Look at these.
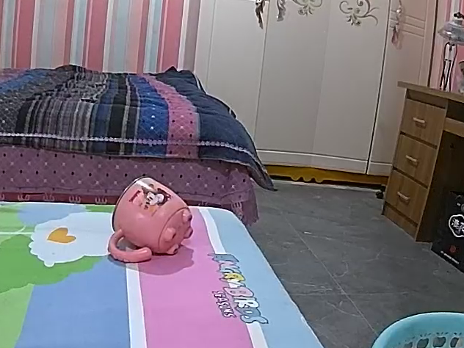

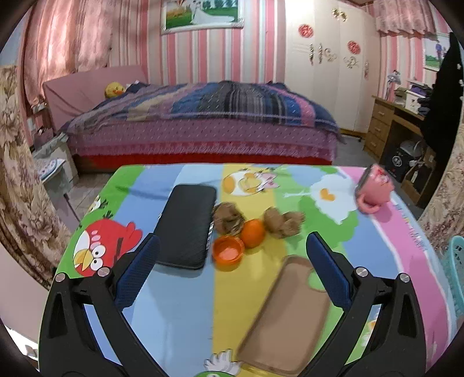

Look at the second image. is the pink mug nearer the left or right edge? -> right
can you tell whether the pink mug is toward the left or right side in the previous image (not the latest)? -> left
